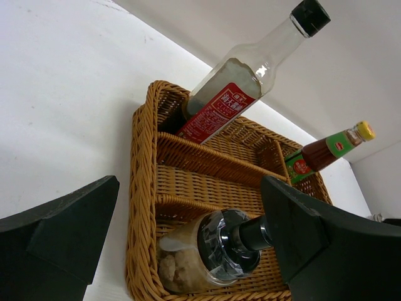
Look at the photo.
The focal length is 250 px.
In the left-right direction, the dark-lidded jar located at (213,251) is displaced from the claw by 2 cm right.
